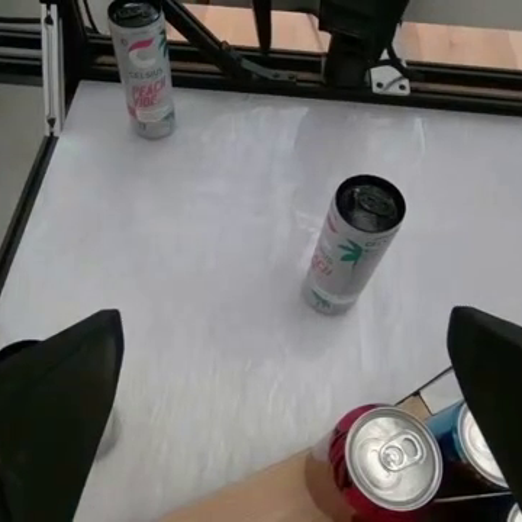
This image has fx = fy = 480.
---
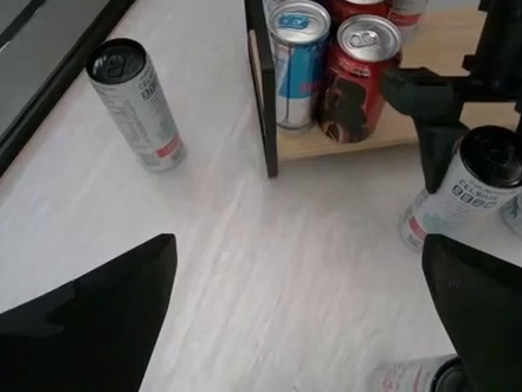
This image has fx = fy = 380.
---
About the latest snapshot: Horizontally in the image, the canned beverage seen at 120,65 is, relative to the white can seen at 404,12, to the left.
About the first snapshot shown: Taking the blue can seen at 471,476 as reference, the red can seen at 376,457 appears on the left side in the photo.
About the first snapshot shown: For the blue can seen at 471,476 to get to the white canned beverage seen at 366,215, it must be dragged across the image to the left.
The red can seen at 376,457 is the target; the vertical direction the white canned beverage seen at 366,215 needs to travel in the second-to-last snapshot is down.
